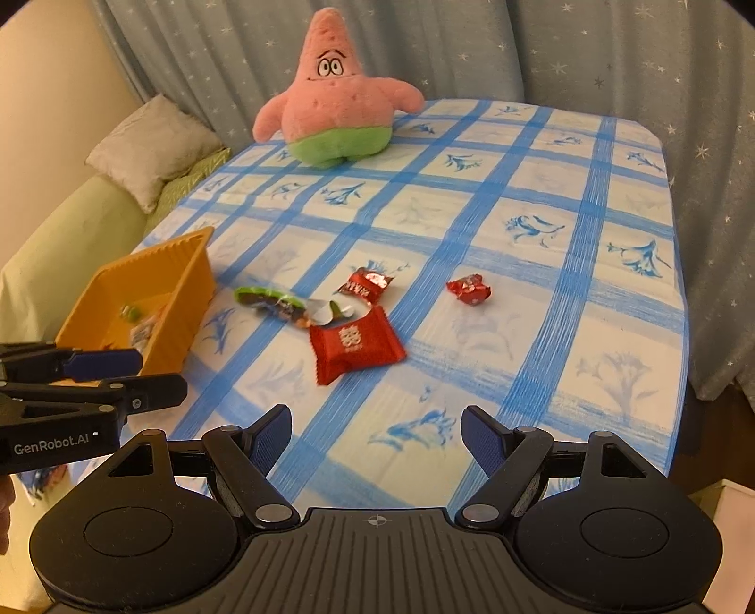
Prompt: In terms of distance to the camera, which is greater: the red foil candy at (367, 284) or the flat red packet? Reply in plain English.
Response: In terms of distance to the camera, between the red foil candy at (367, 284) and the flat red packet the larger belongs to the red foil candy.

Prompt: Give me the width of the red foil candy at (367, 284), please. Reply in plain English.
Response: For the red foil candy at (367, 284), the width is 0.027 m.

Prompt: Of the small red candy at (468, 289) and the pink star-shaped plush toy, which is a longer way from the camera? Reply in plain English.
Response: In this photo, of the small red candy at (468, 289) and the pink star-shaped plush toy, the more distant one is the pink star-shaped plush toy.

Prompt: How much is the distance from the orange tray at (184, 284) to the green-edged wrapper at (274, 302)? Reply in plain English.
Response: The 3D distance between the orange tray and the green-edged wrapper comes to 0.097 m.

